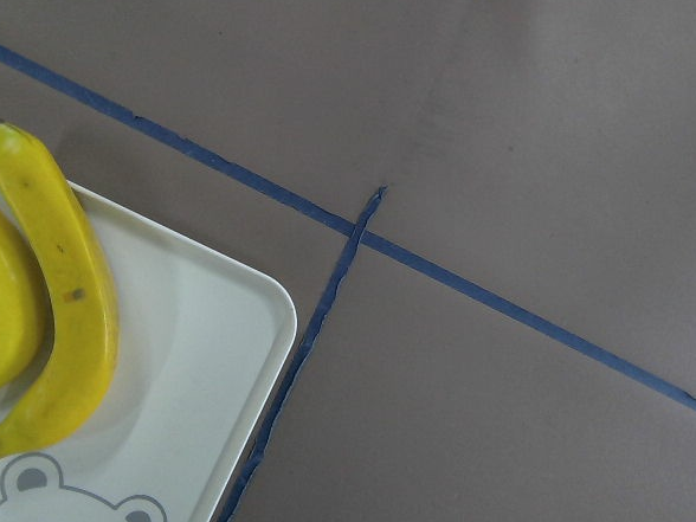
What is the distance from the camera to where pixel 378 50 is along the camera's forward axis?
15.74 inches

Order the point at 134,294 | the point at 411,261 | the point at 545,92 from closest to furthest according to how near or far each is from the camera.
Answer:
the point at 134,294
the point at 411,261
the point at 545,92

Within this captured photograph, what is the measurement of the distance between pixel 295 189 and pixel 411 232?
8.8 cm

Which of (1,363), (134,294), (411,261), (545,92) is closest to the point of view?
(1,363)

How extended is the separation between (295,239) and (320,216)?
0.024 meters

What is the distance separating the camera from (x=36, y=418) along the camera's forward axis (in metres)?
0.303

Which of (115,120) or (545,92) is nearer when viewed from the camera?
(115,120)

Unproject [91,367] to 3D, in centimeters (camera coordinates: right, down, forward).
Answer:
(-14.5, 6.0, 30.9)

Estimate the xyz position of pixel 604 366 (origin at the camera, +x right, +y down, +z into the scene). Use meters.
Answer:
(0.194, 0.080, 0.417)

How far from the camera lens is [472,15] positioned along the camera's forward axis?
0.418m

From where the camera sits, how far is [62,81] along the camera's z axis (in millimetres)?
353

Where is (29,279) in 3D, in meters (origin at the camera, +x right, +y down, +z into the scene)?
(-0.183, 0.011, 0.313)

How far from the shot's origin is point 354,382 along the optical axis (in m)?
0.376

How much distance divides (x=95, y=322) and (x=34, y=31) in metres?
0.196

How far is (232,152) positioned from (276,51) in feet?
0.256

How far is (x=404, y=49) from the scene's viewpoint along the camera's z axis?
15.90 inches

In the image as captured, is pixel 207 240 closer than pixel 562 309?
Yes

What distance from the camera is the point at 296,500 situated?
362 millimetres

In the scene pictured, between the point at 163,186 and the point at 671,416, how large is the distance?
0.413m

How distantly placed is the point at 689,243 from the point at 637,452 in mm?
170

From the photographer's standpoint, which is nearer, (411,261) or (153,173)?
(153,173)

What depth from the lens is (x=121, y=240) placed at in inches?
13.78

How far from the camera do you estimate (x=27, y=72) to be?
34.9cm
